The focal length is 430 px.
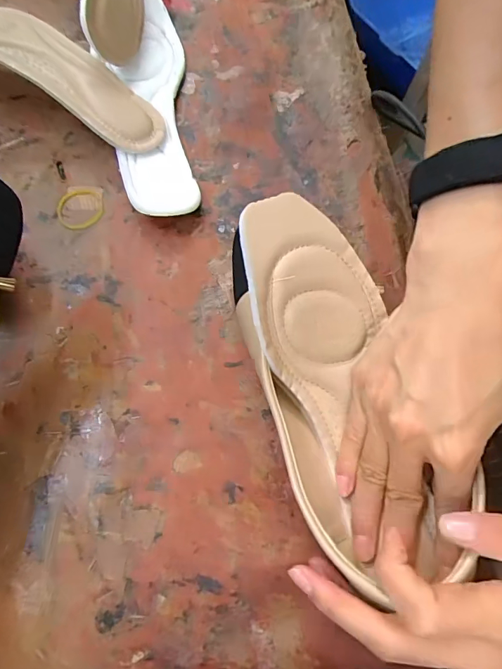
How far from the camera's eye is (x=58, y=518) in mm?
258

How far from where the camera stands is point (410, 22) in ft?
4.19

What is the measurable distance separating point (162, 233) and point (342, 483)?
21.2cm

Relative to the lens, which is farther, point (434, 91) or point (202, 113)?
point (202, 113)

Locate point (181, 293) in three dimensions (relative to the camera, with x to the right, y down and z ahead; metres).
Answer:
(-0.049, -0.029, 0.304)

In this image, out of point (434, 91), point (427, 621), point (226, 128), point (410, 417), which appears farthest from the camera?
point (226, 128)

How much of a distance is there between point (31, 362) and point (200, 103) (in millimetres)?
250

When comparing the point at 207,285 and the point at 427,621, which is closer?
the point at 427,621

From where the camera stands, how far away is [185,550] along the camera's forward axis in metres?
0.25

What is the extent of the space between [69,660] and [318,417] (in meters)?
0.19

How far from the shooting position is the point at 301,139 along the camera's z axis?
35.1cm

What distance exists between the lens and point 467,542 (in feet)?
0.64

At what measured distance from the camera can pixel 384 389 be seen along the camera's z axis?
0.22 m

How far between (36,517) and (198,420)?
0.365 ft

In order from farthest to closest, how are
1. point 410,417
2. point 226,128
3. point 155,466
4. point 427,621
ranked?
point 226,128
point 155,466
point 410,417
point 427,621

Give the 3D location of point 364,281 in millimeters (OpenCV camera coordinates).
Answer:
(66, -31, 250)

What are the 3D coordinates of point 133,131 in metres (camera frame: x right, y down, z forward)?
(-0.090, -0.157, 0.332)

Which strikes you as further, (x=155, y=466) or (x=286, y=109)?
(x=286, y=109)

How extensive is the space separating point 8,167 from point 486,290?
35.4 centimetres

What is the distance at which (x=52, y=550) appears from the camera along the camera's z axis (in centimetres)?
25.2

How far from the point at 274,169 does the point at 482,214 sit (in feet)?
0.60

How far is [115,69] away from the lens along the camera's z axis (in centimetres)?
34.4

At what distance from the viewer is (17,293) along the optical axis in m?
0.30
